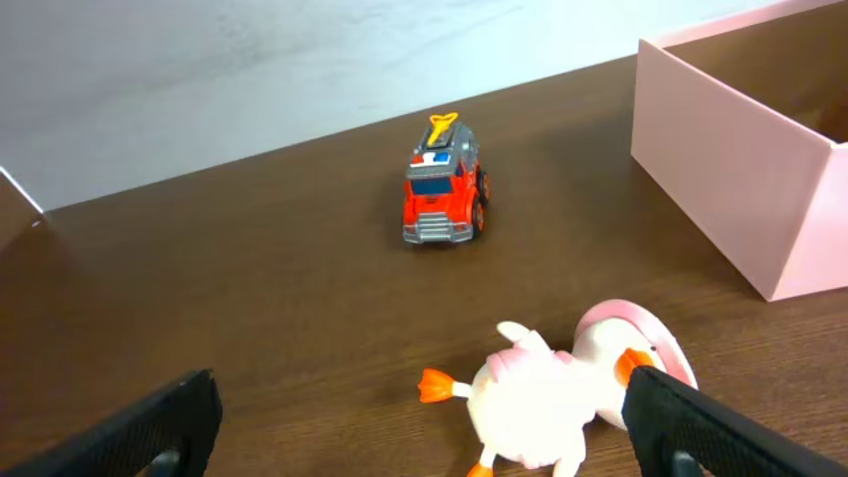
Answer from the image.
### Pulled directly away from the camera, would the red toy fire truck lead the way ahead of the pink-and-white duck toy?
Yes.

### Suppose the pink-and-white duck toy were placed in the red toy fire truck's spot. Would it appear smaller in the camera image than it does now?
Yes.

